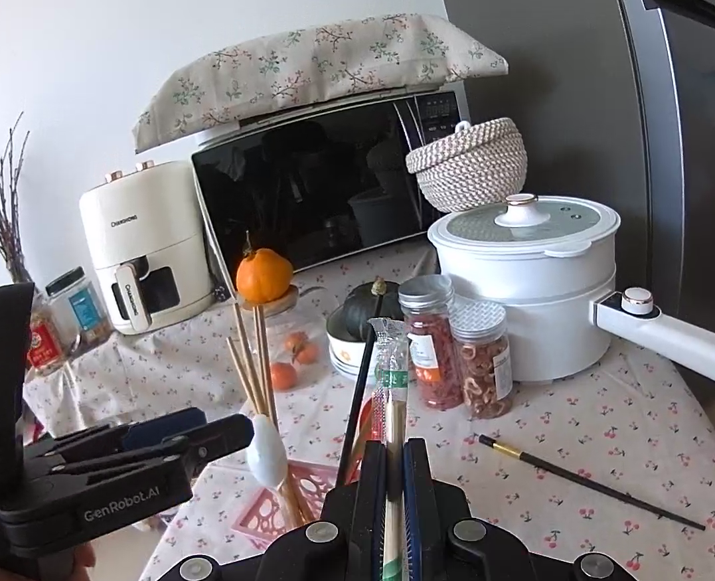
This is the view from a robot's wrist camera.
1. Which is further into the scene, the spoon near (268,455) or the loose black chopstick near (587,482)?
The loose black chopstick is farther.
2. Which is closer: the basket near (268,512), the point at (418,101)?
That would be the basket near (268,512).
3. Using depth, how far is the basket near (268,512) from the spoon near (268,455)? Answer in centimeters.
6.7 cm
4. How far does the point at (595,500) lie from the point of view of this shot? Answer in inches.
Its depth is about 10.9 in.
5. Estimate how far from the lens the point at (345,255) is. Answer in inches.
Depth: 27.2 in.
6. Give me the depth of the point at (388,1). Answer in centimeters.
83.7 cm.
